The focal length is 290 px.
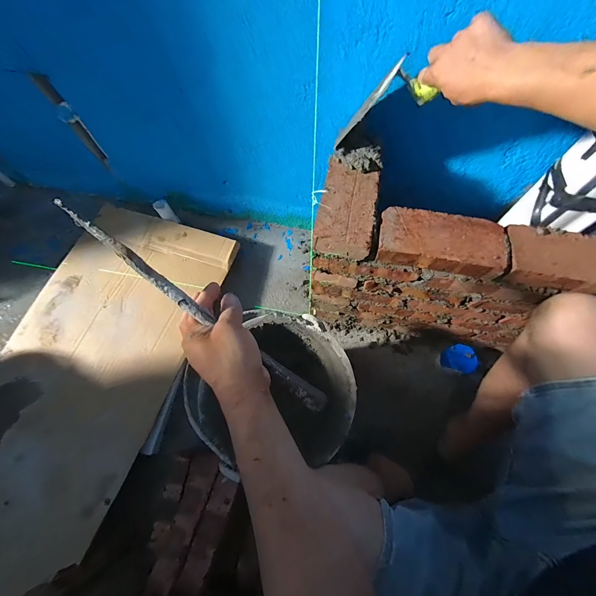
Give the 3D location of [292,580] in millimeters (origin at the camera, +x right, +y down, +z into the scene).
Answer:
(-5, 227, 230)

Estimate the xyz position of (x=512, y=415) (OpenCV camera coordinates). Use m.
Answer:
(0.387, 0.211, 0.517)

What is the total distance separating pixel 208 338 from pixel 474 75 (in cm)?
44.5

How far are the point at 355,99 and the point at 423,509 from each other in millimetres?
718

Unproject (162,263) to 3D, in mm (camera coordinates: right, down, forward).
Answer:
(-422, -107, 893)

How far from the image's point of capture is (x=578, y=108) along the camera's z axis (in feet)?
0.970

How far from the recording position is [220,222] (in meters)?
1.075

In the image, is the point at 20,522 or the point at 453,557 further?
the point at 20,522

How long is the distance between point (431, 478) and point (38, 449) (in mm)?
959

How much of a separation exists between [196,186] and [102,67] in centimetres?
35.0

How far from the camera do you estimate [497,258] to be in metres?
0.497

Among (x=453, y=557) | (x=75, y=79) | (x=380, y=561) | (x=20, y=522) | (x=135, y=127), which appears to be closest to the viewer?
(x=380, y=561)

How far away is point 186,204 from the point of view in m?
1.020

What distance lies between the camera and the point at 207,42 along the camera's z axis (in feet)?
1.832

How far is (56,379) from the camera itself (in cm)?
73.7

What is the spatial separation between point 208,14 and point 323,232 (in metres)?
0.438

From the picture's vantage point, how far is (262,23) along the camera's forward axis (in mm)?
499

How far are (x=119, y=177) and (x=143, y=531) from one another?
3.324 ft

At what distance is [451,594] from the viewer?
1.078 ft

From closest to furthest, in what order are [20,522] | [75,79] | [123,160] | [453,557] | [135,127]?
[453,557], [20,522], [75,79], [135,127], [123,160]

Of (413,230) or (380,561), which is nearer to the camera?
(380,561)

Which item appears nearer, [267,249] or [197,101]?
[197,101]

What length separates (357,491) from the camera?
37.6 centimetres
